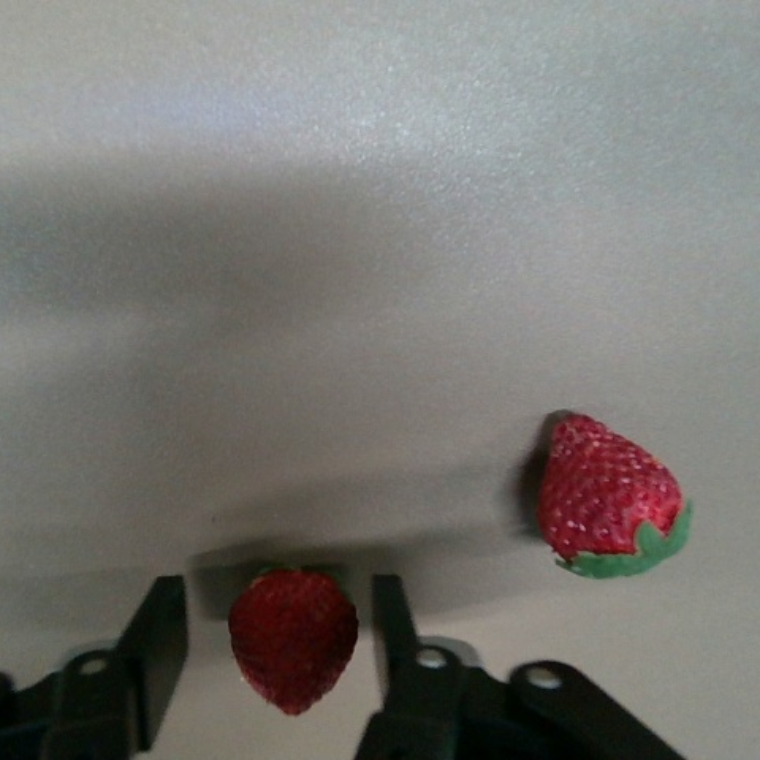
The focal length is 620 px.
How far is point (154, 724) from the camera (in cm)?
12.8
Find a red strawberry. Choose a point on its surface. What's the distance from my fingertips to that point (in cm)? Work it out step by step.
Where the fingertips would meet: at (278, 605), depth ≈ 16.4 cm
Red strawberry: at (292, 624), depth ≈ 14.1 cm
Ahead = object depth - fingertip depth = 14.1 - 16.4 = -2.3 cm
Right of the fingertips ≈ 0.5 cm
Down from the fingertips ≈ -0.4 cm
Straight-line distance = sqrt(ahead^2 + right^2 + down^2) = sqrt((-2.3)^2 + 0.5^2 + (-0.4)^2) = 2.4 cm
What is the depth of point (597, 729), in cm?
9.3
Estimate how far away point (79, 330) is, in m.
0.139
